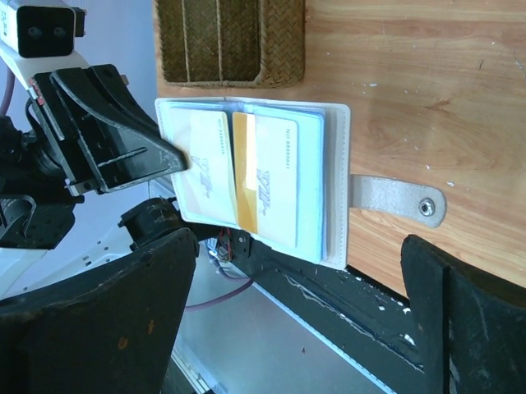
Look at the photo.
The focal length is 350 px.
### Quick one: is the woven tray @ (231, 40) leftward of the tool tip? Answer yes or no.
yes

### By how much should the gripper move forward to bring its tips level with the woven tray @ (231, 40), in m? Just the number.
0.337

